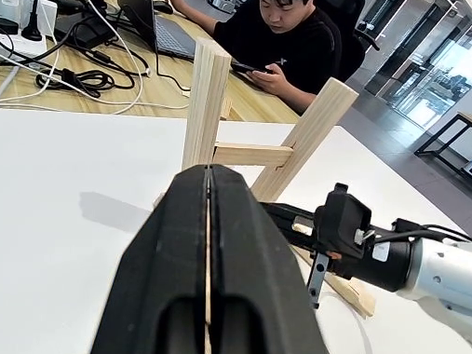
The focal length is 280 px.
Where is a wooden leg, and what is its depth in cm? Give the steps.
Pixel: (336, 97)
Edges: (290, 133), (314, 151)
Apparent size = √((314 − 290)² + (151 − 133)²) = 30 px
Actual size ≈ 3.7 cm
Depth = focal length × actual size ÷ apparent size = 280 × 3.7 ÷ 30 = 34.5 cm
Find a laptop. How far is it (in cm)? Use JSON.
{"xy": [165, 34], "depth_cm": 94.9}
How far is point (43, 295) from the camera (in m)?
0.251
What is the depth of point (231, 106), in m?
0.745
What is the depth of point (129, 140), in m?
0.465
